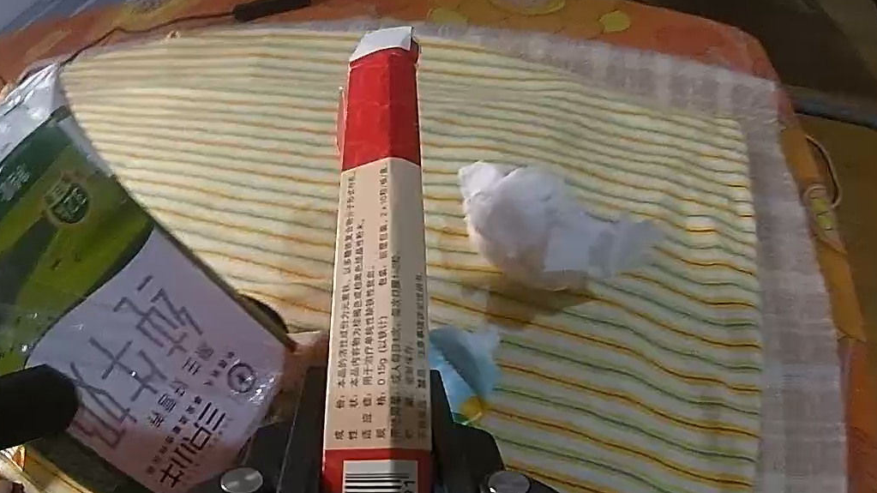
1. Which side of the image centre is crowded by the green packet at pixel (15, 253), right or left?
left
2. In image pixel coordinates, with x growing rightward, does the white tissue have a smaller x value than the red packet at pixel (377, 435)?
no
3. Someone says the white tissue is nearer to the camera than the red packet at pixel (377, 435). Are they right?
no
4. A bar sliding in from the left side of the image would reach which one last, the red packet at pixel (377, 435) or the white tissue?
the white tissue
5. Scanning this photo from bottom to top, which do you reach first, the red packet at pixel (377, 435) or the white tissue?
the red packet
